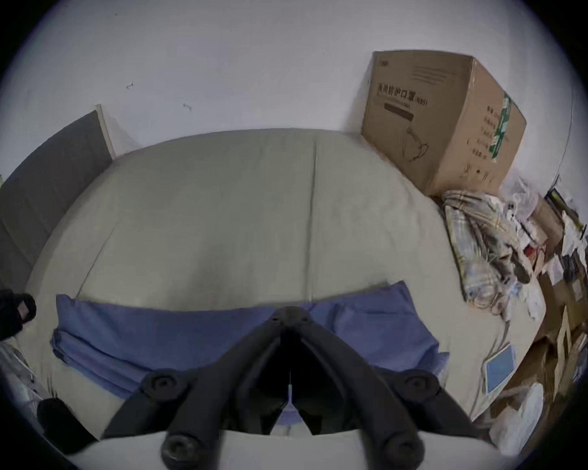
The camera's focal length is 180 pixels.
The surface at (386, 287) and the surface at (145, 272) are 17 inches apart.
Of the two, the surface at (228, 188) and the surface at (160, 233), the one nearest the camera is the surface at (160, 233).
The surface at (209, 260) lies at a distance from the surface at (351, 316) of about 9 inches.
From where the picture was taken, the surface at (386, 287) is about 11 inches away.
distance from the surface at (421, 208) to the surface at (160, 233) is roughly 26 inches
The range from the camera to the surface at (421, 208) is 17 inches.
